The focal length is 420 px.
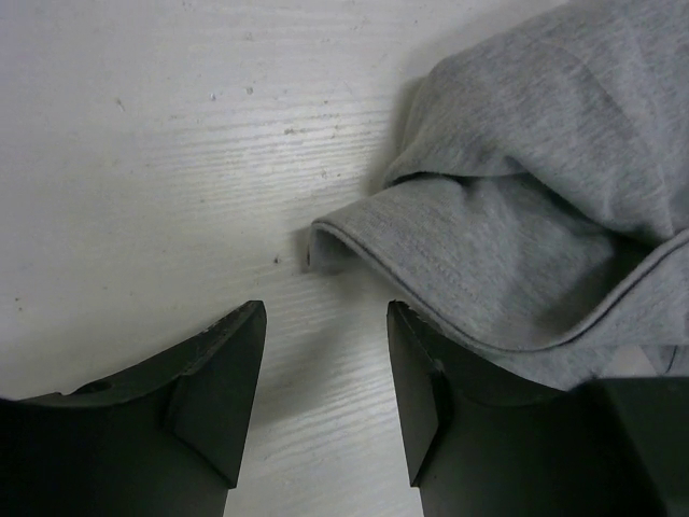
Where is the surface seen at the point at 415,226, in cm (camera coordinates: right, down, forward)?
(2.7, -1.3, 14.5)

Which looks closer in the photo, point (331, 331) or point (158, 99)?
point (158, 99)

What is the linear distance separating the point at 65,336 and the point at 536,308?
0.164 meters

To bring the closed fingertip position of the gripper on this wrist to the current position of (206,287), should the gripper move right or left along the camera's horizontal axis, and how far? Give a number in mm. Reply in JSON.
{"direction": "left", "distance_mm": 41}

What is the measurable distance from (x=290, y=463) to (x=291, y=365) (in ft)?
0.124

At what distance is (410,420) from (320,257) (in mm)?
71

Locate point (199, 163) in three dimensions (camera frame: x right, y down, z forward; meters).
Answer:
(-0.048, -0.035, 0.145)

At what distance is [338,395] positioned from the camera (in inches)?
6.52

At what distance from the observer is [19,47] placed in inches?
4.97

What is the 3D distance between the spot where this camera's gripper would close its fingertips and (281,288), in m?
0.019

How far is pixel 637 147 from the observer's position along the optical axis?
0.496 ft

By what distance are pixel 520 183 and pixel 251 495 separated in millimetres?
160

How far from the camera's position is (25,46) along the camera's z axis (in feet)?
0.415

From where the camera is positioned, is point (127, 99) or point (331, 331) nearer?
point (127, 99)

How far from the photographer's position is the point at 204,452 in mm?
88

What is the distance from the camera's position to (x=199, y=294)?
0.480ft

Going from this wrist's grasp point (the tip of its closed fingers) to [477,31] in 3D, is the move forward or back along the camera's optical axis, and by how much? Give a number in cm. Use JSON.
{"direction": "forward", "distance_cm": 3.7}

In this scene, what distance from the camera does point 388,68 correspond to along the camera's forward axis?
0.171m

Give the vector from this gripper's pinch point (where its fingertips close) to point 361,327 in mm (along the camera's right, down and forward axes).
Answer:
(15, 9, 19)

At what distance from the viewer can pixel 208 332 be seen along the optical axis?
110 mm

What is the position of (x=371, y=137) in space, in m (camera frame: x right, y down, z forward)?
(0.014, -0.051, 0.169)

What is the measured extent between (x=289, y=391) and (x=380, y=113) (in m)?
0.115

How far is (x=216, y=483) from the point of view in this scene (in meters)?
0.097

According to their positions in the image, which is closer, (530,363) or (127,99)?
(127,99)

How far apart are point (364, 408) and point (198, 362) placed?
9.8 centimetres
